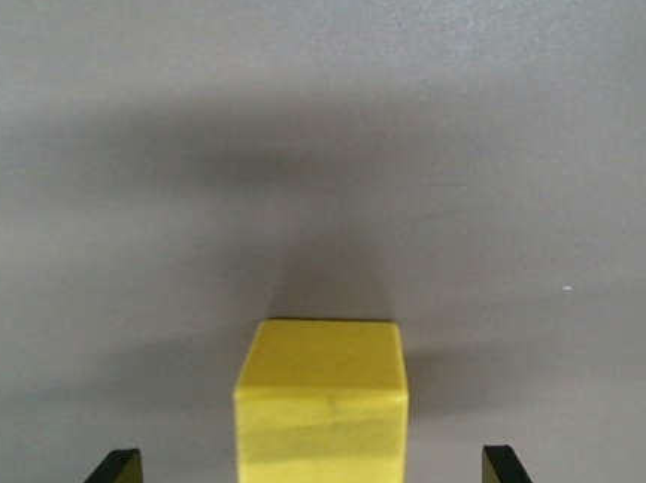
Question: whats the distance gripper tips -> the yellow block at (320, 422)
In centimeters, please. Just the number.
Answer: 1.0

